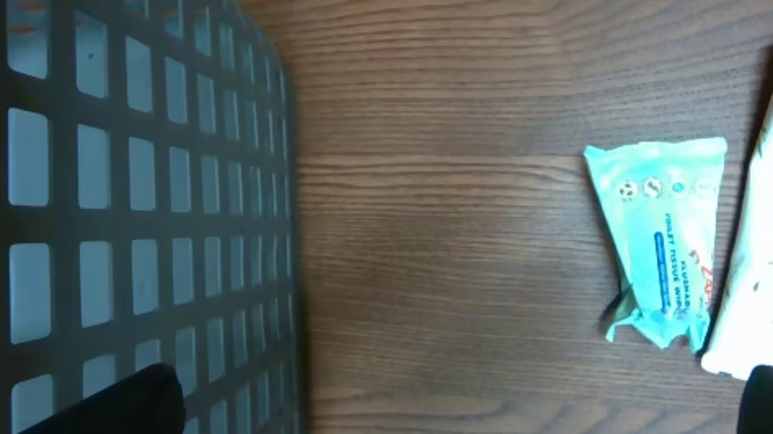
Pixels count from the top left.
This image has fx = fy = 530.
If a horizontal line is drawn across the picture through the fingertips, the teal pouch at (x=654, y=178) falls above it.
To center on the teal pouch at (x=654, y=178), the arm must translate right.
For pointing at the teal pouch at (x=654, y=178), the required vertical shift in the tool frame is down.
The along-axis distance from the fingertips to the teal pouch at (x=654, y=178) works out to 0.22 meters.
